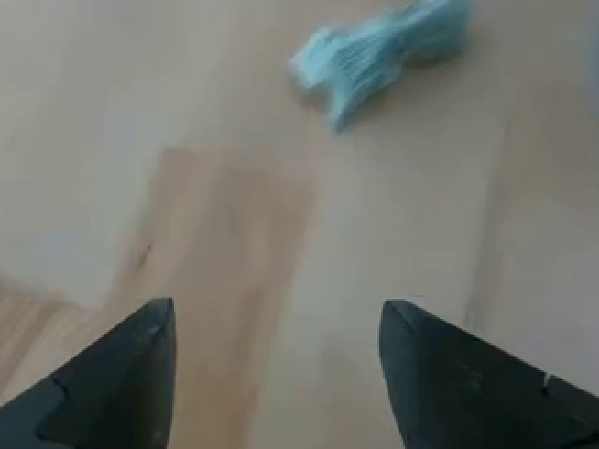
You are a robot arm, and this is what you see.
<question>Tell me how much more distant the surface at 185,30 is than the surface at 50,405.
(1) 176 mm
(2) 105 mm</question>
<answer>(2)</answer>
<question>What is the direct line distance between the surface at 185,30 and the surface at 292,94?
(1) 23 mm
(2) 37 mm
(3) 59 mm
(4) 14 mm</question>
<answer>(2)</answer>
<question>What's the distance from my viewpoint to the surface at 358,202?
(1) 159 mm
(2) 273 mm
(3) 93 mm</question>
<answer>(1)</answer>
